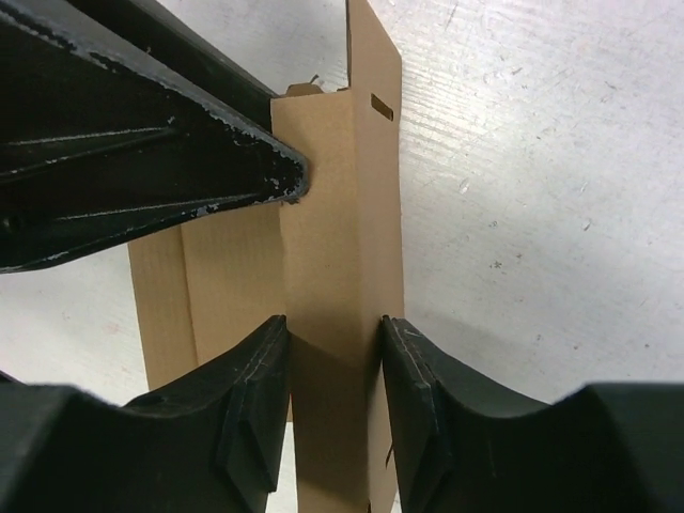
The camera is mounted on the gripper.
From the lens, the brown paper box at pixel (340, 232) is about 0.12 m away.
